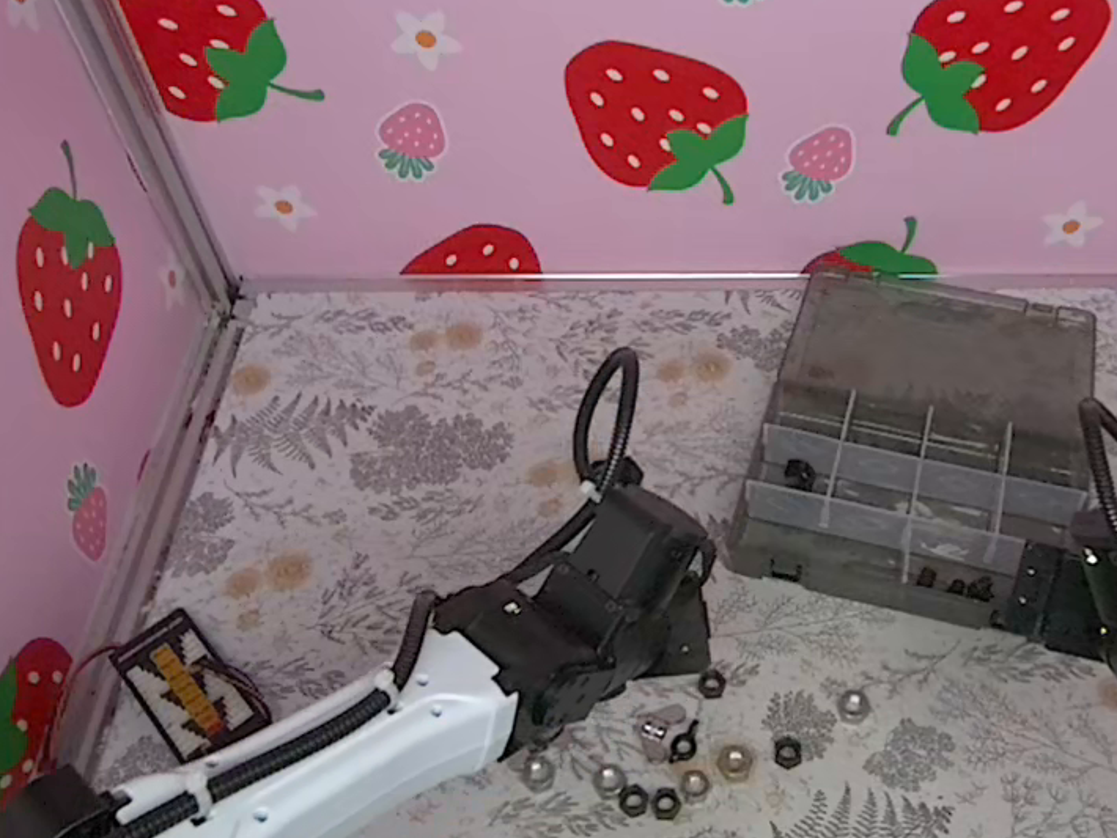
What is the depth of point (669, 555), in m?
0.66
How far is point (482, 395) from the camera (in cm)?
114.2
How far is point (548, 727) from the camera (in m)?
0.60
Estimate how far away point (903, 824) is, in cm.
87.4
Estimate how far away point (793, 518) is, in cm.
102.2
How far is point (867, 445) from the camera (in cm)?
108.4
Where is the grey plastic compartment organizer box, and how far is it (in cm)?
(933, 409), 114.9 cm
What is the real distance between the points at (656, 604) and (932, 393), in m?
0.55
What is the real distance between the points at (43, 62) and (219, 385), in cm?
34.0
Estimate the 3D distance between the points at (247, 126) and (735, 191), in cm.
48.0
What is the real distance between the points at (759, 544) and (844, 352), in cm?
25.1
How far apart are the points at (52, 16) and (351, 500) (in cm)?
48.3
